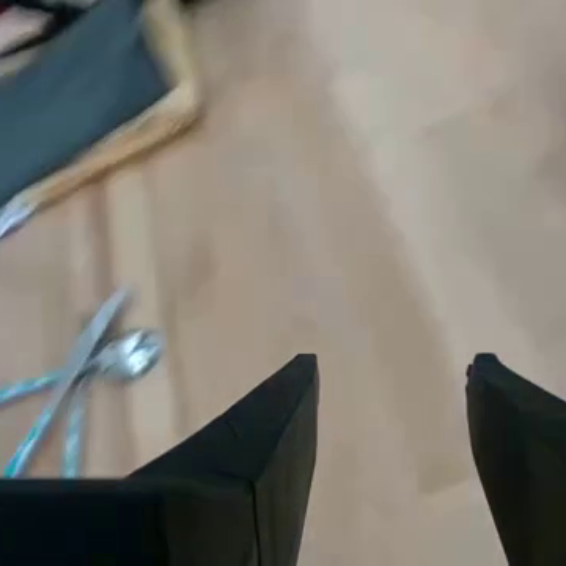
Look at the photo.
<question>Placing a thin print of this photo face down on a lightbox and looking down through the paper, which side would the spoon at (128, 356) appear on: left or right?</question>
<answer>Right.</answer>
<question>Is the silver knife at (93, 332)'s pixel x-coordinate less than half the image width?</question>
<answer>Yes.</answer>
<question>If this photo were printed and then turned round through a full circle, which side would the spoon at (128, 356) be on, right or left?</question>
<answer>Left.</answer>
